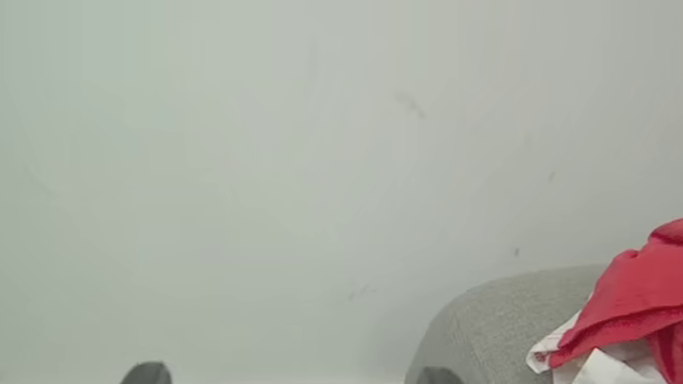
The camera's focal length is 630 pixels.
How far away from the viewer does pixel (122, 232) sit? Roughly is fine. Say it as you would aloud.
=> seven hundred thirty-six millimetres
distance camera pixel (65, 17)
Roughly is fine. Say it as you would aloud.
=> six hundred seventy millimetres
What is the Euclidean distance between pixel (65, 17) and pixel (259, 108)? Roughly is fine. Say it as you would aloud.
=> two hundred thirteen millimetres
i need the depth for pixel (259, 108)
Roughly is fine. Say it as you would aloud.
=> seven hundred four millimetres
